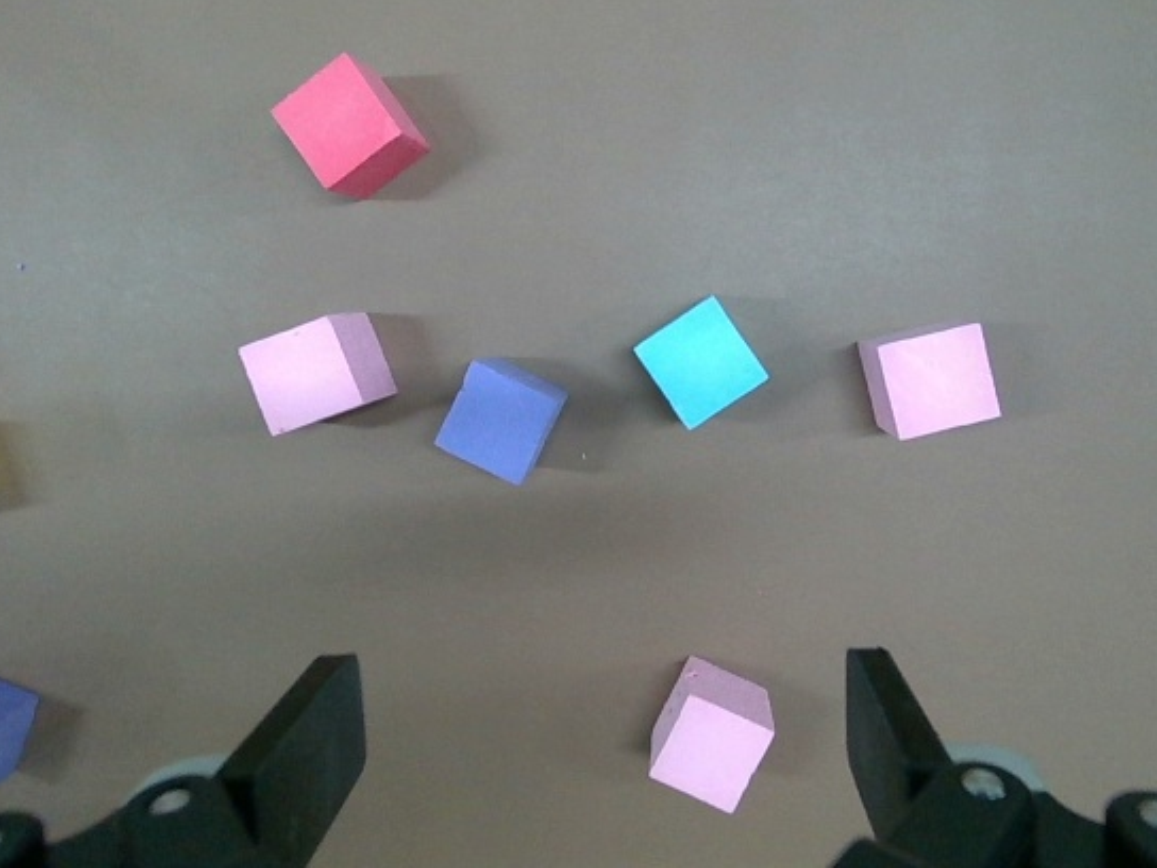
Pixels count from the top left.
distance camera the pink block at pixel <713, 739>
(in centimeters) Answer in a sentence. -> The range from the camera to the pink block at pixel <713, 739> is 51.2 centimeters.
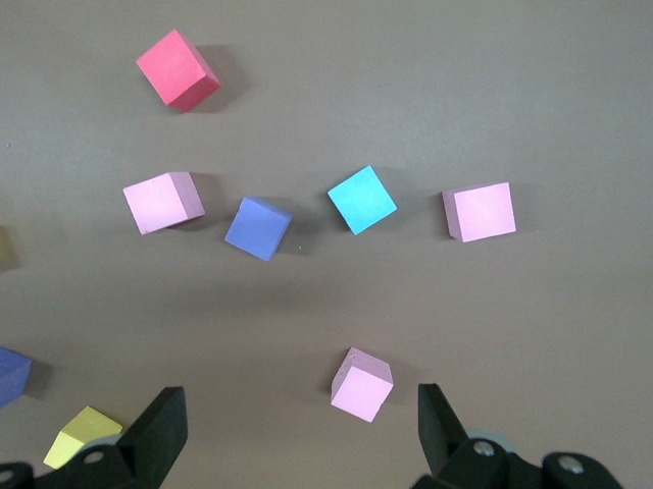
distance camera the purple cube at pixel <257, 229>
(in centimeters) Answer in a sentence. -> The range from the camera to the purple cube at pixel <257, 229> is 47.0 centimeters.
